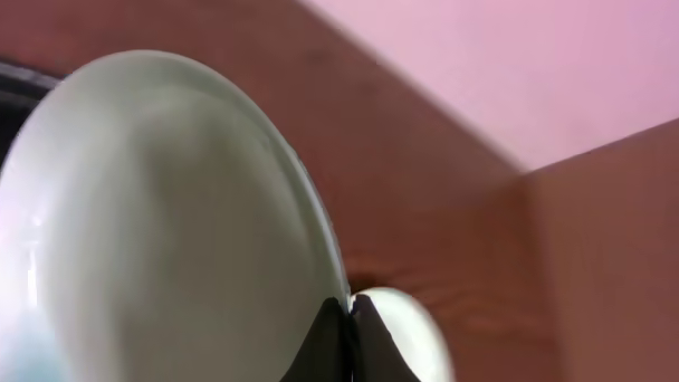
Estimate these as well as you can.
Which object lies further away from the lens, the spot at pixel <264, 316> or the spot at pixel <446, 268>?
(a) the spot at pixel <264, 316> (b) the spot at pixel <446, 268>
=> (b) the spot at pixel <446, 268>
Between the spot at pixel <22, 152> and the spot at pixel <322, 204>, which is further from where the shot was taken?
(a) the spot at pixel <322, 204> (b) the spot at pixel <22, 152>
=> (a) the spot at pixel <322, 204>
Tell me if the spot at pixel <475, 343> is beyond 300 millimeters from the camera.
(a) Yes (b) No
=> (a) Yes
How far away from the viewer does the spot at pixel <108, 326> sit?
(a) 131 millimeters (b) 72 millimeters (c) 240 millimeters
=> (a) 131 millimeters
